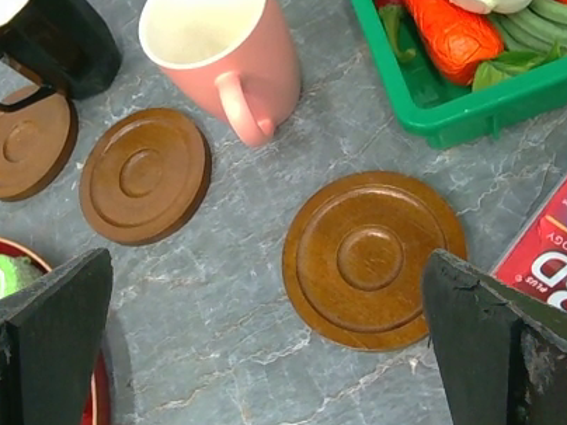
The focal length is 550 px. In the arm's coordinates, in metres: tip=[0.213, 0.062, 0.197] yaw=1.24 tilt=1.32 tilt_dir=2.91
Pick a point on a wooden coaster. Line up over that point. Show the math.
Wooden coaster: at (362, 240)
Where the gripper would land: (387, 353)
Gap right in the picture: about -0.007 m
Gap up in the picture: about 0.067 m
Picture right, in the arm's axes = (cos(yaw), sin(yaw)) = (cos(1.24), sin(1.24)) = (0.325, 0.946)
Picture up, in the arm's axes = (-sin(yaw), cos(yaw)) = (-0.946, 0.325)
Move = gap right * picture right + gap up * picture up = -0.007 * (0.325, 0.946) + 0.067 * (-0.946, 0.325) = (-0.066, 0.015) m
New position = tip + move = (0.213, 0.062) + (-0.066, 0.015) = (0.147, 0.077) m
Length of the move = sqrt((-0.066)^2 + 0.015^2) = 0.068 m
Lined up before moving (within 0.02 m)? 0.068 >= 0.02, so no
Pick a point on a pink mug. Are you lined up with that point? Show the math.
Pink mug: at (212, 23)
Where the gripper would land: (387, 353)
Gap right in the picture: about -0.080 m
Gap up in the picture: about 0.206 m
Picture right, in the arm's axes = (cos(yaw), sin(yaw)) = (cos(1.24), sin(1.24)) = (0.325, 0.946)
Picture up, in the arm's axes = (-sin(yaw), cos(yaw)) = (-0.946, 0.325)
Move = gap right * picture right + gap up * picture up = -0.080 * (0.325, 0.946) + 0.206 * (-0.946, 0.325) = (-0.221, -0.009) m
New position = tip + move = (0.213, 0.062) + (-0.221, -0.009) = (-0.008, 0.053) m
Length of the move = sqrt((-0.221)^2 + (-0.009)^2) = 0.221 m
Lined up (within 0.02 m)? 0.221 >= 0.02, so no
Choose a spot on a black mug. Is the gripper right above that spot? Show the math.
Black mug: at (25, 18)
Where the gripper would land: (387, 353)
Gap right in the picture: about -0.207 m
Gap up in the picture: about 0.224 m
Picture right, in the arm's axes = (cos(yaw), sin(yaw)) = (cos(1.24), sin(1.24)) = (0.325, 0.946)
Picture up, in the arm's axes = (-sin(yaw), cos(yaw)) = (-0.946, 0.325)
Move = gap right * picture right + gap up * picture up = -0.207 * (0.325, 0.946) + 0.224 * (-0.946, 0.325) = (-0.279, -0.123) m
New position = tip + move = (0.213, 0.062) + (-0.279, -0.123) = (-0.066, -0.061) m
Length of the move = sqrt((-0.279)^2 + (-0.123)^2) = 0.305 m
Lined up (within 0.02 m)? 0.305 >= 0.02, so no
